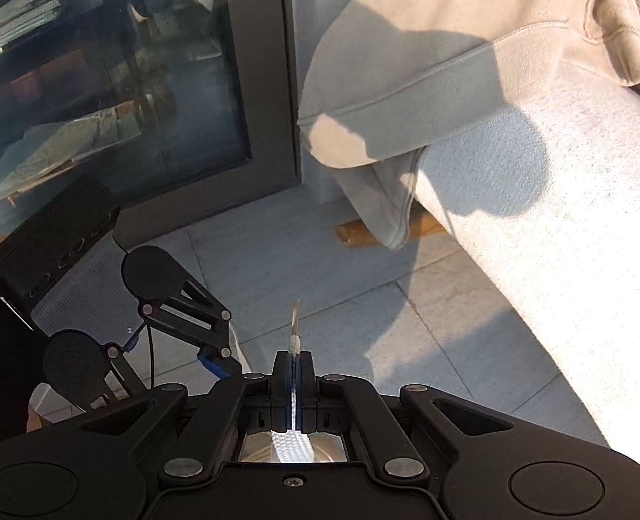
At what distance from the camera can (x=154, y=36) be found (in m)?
0.459

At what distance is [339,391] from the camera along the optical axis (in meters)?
0.105

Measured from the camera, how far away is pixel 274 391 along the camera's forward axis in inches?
4.22

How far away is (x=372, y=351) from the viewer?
56.4 centimetres

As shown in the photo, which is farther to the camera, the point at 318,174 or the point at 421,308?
the point at 318,174

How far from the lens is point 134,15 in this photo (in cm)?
41.8

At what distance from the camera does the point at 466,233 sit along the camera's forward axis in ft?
1.102

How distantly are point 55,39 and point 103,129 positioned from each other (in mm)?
188

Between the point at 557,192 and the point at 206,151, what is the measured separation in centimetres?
59.3

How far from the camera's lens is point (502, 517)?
39mm

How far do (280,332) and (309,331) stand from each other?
1.85 inches

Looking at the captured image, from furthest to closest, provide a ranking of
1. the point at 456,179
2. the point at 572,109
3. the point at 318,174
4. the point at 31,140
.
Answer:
1. the point at 318,174
2. the point at 31,140
3. the point at 456,179
4. the point at 572,109

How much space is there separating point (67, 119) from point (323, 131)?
17.19 inches

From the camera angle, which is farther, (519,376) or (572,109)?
(519,376)

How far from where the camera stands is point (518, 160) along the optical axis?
0.253 metres

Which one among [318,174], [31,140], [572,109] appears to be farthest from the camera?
[318,174]

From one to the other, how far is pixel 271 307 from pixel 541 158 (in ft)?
1.558

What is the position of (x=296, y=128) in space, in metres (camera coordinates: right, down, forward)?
(-0.042, -0.250, 0.684)

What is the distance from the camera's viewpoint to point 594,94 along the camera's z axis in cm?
23.0

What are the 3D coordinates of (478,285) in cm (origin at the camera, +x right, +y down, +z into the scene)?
(28.9, 4.5, 63.7)

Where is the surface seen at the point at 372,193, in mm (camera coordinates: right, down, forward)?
(64, -80, 444)

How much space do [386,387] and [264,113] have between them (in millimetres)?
500

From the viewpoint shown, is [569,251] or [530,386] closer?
[569,251]
